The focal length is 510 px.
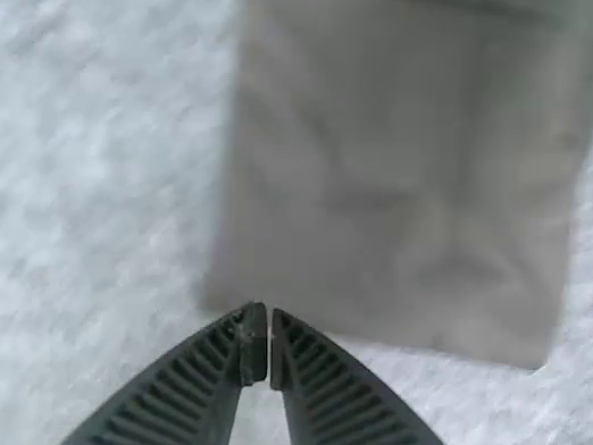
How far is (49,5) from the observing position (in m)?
0.200

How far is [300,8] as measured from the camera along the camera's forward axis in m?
0.204

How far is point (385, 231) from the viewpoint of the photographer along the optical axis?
8.55 inches

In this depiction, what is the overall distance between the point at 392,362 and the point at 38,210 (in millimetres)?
176

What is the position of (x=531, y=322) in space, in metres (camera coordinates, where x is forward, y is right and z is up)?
(0.221, 0.102, -0.044)

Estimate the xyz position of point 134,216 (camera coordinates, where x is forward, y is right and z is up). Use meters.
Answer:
(0.223, -0.070, 0.003)

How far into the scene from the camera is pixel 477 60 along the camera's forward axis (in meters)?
0.192

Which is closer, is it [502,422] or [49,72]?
[49,72]

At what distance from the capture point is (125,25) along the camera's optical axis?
20.3cm

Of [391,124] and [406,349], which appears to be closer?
[391,124]

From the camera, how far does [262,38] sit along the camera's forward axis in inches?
8.11

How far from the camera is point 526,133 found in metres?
0.197

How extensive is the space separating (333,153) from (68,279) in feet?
0.425

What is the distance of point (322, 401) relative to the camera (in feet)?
0.328

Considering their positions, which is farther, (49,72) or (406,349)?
(406,349)

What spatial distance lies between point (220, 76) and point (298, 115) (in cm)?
3.5

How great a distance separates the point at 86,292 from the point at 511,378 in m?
0.208

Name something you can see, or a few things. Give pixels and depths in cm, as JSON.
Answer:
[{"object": "folded dark shirt", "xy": [404, 168], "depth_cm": 20.9}]
